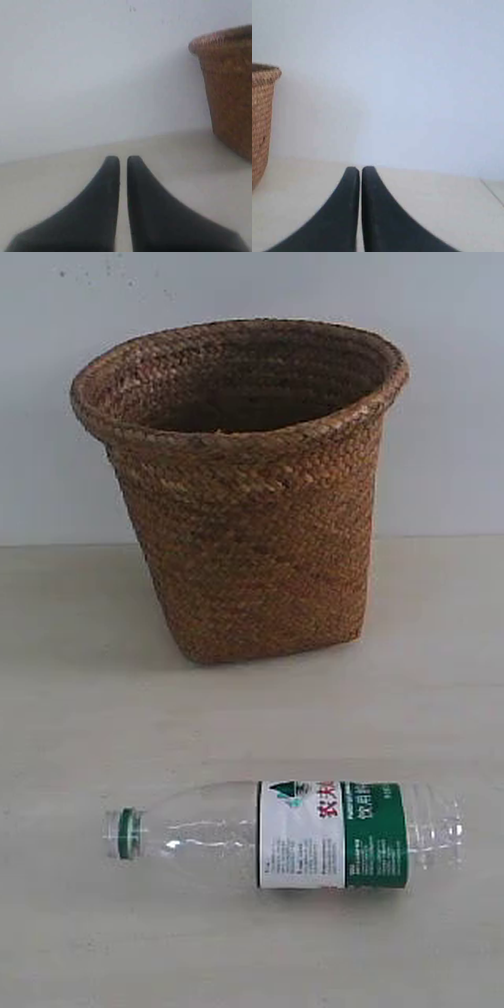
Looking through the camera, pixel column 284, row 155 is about 27.3 in away.
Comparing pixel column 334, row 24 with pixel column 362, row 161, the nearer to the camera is pixel column 334, row 24.
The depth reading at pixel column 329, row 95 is 25.3 in.
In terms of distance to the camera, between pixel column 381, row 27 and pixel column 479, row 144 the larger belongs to pixel column 479, row 144.
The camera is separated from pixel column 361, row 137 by 27.0 in.
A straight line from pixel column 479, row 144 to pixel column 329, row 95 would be 16.3 in long.
